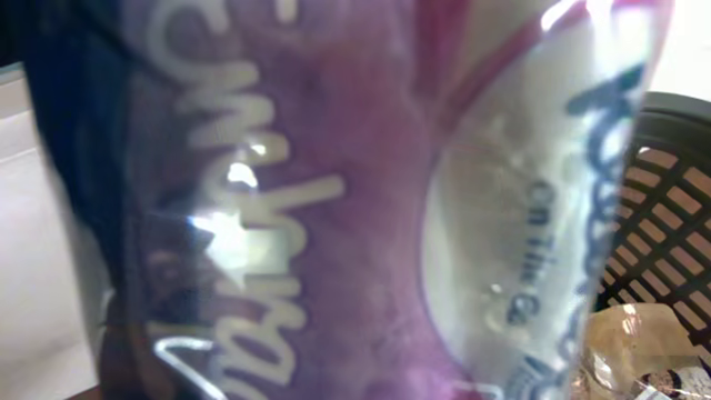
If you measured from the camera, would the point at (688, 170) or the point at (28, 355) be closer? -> the point at (688, 170)
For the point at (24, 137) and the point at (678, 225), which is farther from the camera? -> the point at (678, 225)
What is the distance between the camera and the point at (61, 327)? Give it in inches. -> 15.1 inches
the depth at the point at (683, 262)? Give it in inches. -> 11.7 inches
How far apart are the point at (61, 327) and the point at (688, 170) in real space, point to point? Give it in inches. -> 23.8 inches
